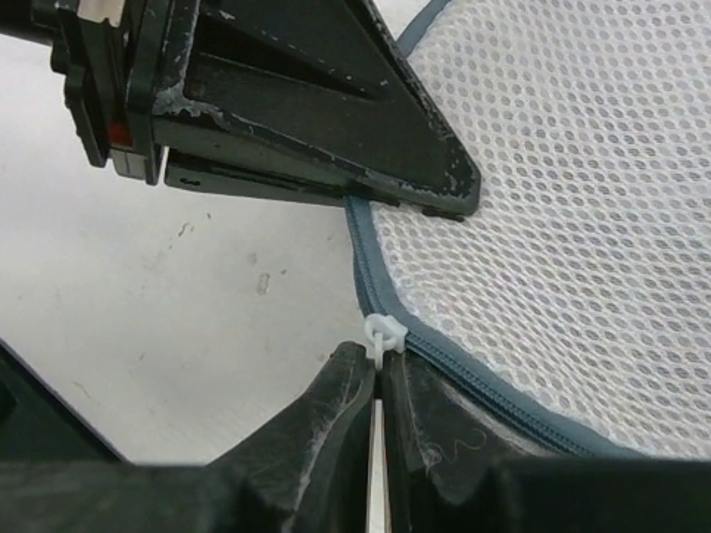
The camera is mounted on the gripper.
**Question:** When you look at this picture and think about how far things are from the camera, which would you say is nearer, point column 178, row 122 or point column 605, row 259?
**Answer:** point column 178, row 122

**Question:** When you look at this picture and think about how far things are from the camera, which would you say is nearer, point column 405, row 301 or point column 409, row 33?
**Answer:** point column 405, row 301

**Question:** When you look at this picture and think about how far things are from the camera, which would you say is nearer, point column 652, row 18 or point column 415, row 471?
**Answer:** point column 415, row 471

**Question:** Where along the depth axis is point column 455, row 287, counting from the camera (metres)? Number only.
**Answer:** 0.149

**Question:** how far is point column 605, row 259 from point column 405, row 301 in real life
In metres, please. Number only.
**Answer:** 0.051

**Question:** What's the as-the-crow-flies distance from point column 178, row 122 to point column 652, row 18 (metres)? Number only.
**Answer:** 0.130

